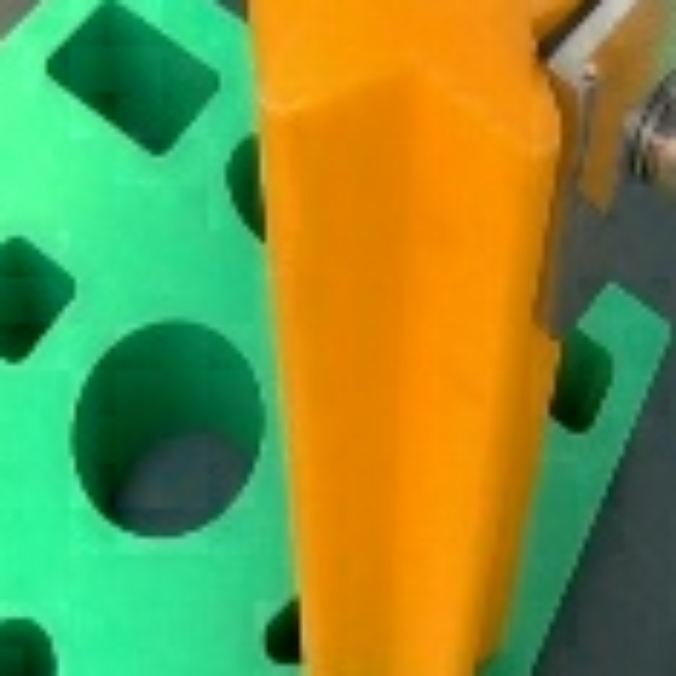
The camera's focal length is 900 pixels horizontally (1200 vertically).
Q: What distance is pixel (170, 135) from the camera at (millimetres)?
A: 350 mm
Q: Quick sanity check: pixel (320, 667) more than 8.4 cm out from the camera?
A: Yes
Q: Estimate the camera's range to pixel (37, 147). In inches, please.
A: 11.8 in
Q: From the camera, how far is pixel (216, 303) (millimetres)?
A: 277 mm
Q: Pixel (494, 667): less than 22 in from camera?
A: Yes
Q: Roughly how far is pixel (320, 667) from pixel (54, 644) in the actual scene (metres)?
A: 0.079 m
